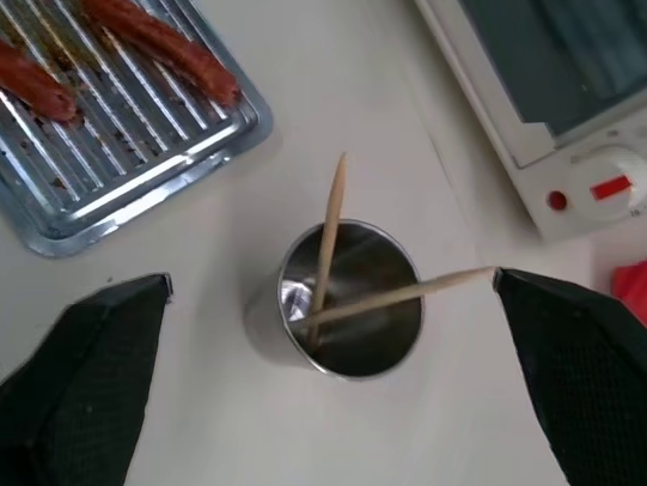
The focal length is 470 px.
What's the range from the camera to the spot at column 40, row 352? Tell me briefly.
Answer:
Around 2.5 inches.
Looking at this photo, what's the depth of the spot at column 559, row 196? Answer in a sentence.
Answer:
It's 12.9 inches away.
Give me the range from the camera to the spot at column 445, row 83. Tell me briefly.
Answer:
Estimated at 14.3 inches.
Between the spot at column 128, row 178 and the spot at column 559, row 196, what's the distance? Tell me briefly.
Answer:
roughly 11.0 inches
I want to know how far the spot at column 445, row 83 is from the spot at column 490, row 60. Tell me briefly.
Answer:
Roughly 1.8 inches in a straight line.
Let me know the depth of the spot at column 188, row 257. Tell me briefly.
Answer:
About 10.3 inches from the camera.
Between the spot at column 128, row 178 and the spot at column 490, row 60, which is at greater depth? Answer in a sentence.
Answer:
The spot at column 490, row 60 is the farther one.
From where this photo was taken, how far away is the spot at column 168, row 147? Answer in a sentence.
Answer:
It's about 10.3 inches away.
